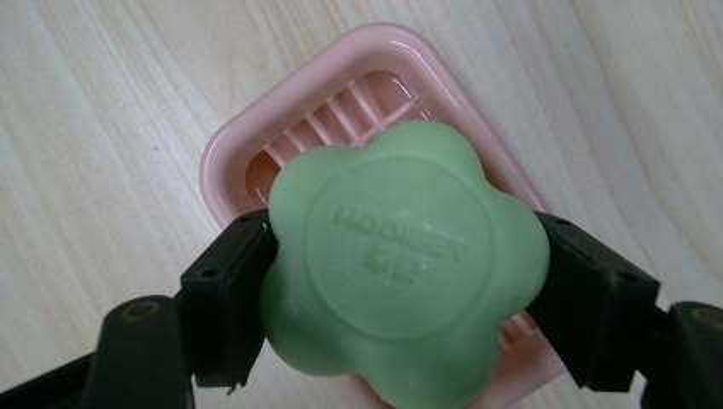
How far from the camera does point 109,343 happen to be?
55 millimetres

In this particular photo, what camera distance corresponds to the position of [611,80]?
5.35 inches

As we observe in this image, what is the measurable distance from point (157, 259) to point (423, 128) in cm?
13.1

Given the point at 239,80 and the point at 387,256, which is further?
the point at 239,80

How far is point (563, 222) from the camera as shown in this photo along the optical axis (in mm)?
88

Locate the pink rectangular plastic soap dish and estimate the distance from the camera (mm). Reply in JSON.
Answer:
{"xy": [258, 140], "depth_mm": 117}

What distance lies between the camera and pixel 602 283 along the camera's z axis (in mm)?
66

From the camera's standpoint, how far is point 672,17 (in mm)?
133

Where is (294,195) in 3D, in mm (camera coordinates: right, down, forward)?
(-13, -2, 71)

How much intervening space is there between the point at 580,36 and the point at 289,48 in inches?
4.30

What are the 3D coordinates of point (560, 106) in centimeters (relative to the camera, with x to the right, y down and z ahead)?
(7.4, -3.7, 13.8)

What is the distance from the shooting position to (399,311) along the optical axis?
0.06 meters

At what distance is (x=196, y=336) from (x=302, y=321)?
0.02 meters

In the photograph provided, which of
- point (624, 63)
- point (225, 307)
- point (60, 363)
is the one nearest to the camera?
point (225, 307)

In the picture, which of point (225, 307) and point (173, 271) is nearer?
point (225, 307)

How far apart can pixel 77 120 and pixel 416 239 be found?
0.523 ft

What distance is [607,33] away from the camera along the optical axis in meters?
0.14

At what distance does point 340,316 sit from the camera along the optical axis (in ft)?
0.21
